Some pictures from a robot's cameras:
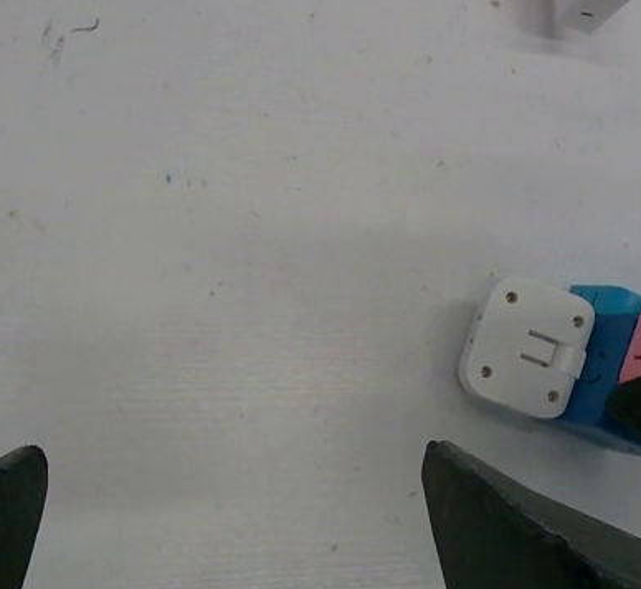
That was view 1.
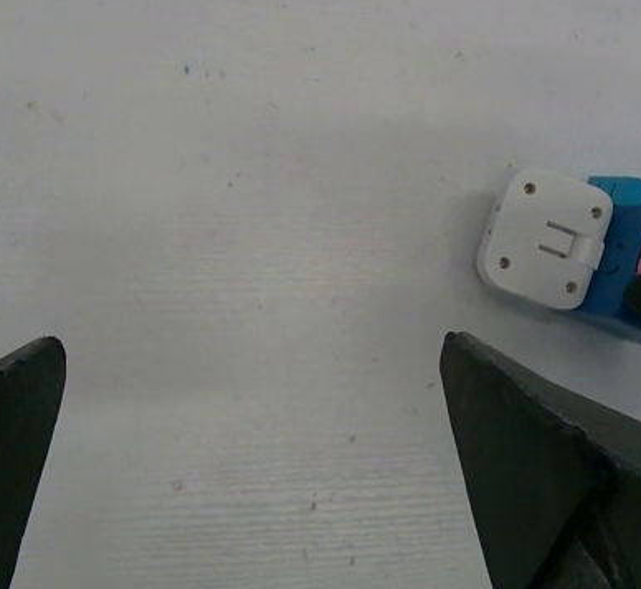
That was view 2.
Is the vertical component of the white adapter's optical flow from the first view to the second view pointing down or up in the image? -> up
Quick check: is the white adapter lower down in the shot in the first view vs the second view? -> yes
